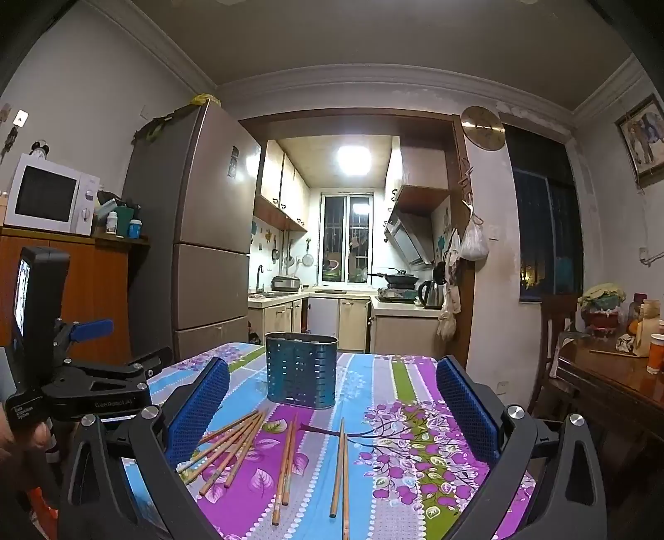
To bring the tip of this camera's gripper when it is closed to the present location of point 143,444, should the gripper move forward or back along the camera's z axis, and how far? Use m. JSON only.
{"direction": "back", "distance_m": 0.079}

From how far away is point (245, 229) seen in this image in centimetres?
134.2

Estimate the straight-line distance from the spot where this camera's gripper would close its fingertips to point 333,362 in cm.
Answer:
37.4

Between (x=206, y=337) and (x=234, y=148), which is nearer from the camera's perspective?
(x=206, y=337)

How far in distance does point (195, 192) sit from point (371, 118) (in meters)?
1.236

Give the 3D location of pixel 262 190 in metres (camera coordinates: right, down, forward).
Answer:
(-0.583, -0.789, 2.029)

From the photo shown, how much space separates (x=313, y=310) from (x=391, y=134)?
88.49 inches

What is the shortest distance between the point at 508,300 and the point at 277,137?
202.7 cm

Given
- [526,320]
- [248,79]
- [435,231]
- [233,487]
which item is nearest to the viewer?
[233,487]

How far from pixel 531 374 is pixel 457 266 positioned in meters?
0.966

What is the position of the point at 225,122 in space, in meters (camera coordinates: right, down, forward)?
(-0.520, -0.794, 1.008)

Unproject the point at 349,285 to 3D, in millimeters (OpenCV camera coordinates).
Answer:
(273, 29, 3728)

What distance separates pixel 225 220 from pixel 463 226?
134.2cm

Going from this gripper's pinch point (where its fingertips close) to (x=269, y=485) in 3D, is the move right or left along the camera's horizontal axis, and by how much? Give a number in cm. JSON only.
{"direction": "left", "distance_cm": 7.8}

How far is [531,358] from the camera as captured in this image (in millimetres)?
1275

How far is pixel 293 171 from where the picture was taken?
276.8cm

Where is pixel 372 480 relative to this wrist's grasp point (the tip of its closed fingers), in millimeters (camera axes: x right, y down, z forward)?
(53, 218, 125)

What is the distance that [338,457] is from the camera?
0.999 ft

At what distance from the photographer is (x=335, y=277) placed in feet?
12.382

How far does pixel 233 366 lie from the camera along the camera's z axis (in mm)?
668

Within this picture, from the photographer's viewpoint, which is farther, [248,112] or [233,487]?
[248,112]

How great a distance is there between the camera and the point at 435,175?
1.637 m

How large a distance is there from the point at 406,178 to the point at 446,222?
0.482 m

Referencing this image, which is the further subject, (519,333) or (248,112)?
(248,112)

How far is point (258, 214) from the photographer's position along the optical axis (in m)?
2.654

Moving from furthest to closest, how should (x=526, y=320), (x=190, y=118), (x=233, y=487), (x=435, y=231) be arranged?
(x=435, y=231), (x=526, y=320), (x=190, y=118), (x=233, y=487)

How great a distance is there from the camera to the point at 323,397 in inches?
18.64
